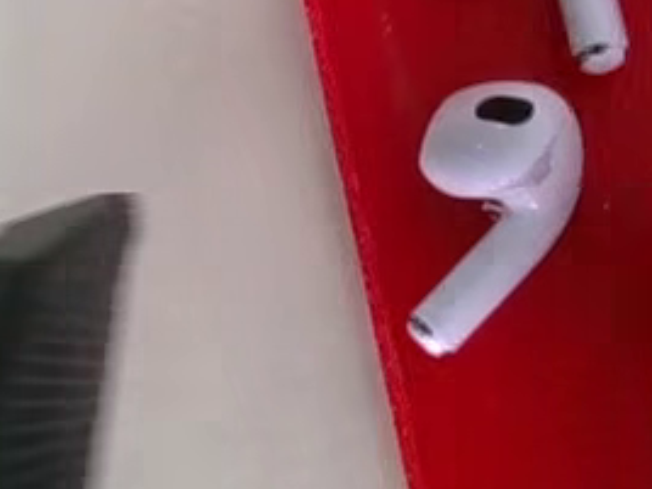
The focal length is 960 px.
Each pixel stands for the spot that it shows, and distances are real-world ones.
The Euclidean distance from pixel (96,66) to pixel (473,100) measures 64 mm.
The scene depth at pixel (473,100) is 131 mm.
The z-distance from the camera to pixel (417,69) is 144 mm.
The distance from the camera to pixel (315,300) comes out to 138 mm.
